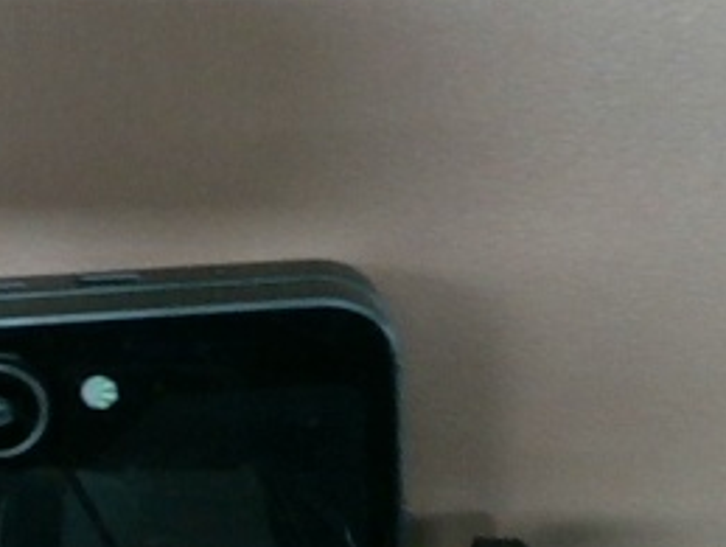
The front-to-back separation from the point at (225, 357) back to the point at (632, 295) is 2.2cm.
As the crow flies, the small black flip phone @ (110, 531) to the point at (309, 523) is 2.4cm.
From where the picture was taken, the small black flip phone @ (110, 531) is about 13.0cm away.
